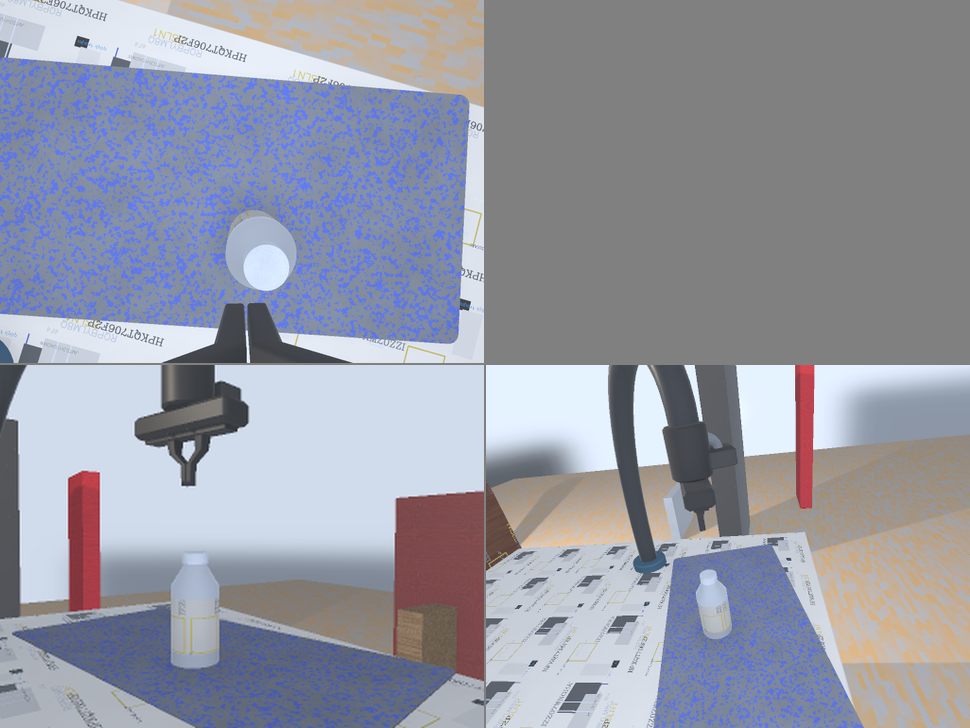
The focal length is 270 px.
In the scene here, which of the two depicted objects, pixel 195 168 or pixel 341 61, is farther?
pixel 341 61

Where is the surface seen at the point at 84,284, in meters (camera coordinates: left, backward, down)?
(0.174, -0.302, 0.114)

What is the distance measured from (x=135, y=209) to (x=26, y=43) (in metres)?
0.227

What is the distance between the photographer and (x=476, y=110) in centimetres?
31.8

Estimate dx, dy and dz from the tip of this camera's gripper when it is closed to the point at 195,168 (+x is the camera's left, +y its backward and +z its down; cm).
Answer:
(5.3, -21.0, -6.5)

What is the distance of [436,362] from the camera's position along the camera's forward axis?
0.308 meters

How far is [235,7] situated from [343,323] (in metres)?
0.999

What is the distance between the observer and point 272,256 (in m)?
0.179

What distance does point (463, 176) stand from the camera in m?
0.314

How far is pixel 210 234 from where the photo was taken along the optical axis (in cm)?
30.6

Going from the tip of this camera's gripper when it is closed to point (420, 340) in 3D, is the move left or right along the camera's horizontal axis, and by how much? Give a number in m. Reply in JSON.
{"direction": "right", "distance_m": 0.199}

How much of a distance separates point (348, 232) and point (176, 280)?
201 millimetres

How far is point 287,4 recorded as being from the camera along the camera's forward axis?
0.946m

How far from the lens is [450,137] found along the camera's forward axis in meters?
0.315

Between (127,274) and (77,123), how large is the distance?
0.179m

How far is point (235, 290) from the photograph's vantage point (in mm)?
305

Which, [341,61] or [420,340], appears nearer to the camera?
[420,340]

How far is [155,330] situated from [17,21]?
383 mm

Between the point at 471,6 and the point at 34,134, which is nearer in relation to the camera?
the point at 34,134

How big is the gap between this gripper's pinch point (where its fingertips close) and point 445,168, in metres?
0.323

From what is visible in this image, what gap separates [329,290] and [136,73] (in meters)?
0.329

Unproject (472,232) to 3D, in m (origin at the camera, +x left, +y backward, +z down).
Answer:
(-0.265, -0.314, 0.059)

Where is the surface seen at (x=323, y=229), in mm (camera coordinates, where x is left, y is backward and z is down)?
(-92, -309, 54)

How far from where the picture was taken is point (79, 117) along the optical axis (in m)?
0.308
